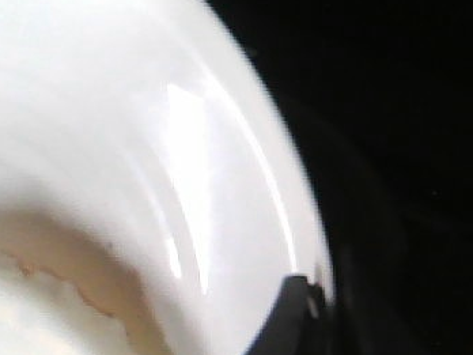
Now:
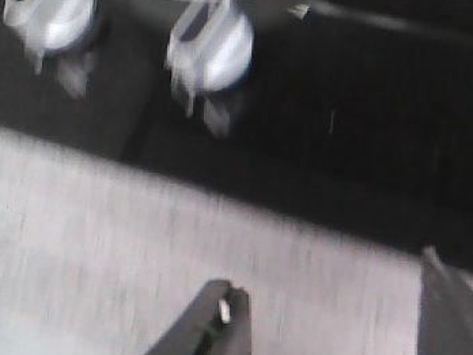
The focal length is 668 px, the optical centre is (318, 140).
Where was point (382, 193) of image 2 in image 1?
out of view
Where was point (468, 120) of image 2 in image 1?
out of view
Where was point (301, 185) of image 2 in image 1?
out of view
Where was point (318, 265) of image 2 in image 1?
out of view
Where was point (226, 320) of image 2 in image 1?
on the gripper
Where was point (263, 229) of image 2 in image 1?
out of view
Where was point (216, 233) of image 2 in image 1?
out of view
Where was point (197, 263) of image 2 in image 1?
out of view
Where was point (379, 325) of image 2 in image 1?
out of view
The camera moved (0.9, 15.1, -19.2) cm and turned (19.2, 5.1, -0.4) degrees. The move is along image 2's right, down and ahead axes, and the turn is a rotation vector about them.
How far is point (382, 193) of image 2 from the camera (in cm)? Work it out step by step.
Same point in image 1: out of view, so can't triangulate
Depth by eye ~ 30.6 cm
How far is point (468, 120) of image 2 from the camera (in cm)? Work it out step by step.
Same point in image 1: out of view, so can't triangulate
Depth by eye ~ 31.8 cm
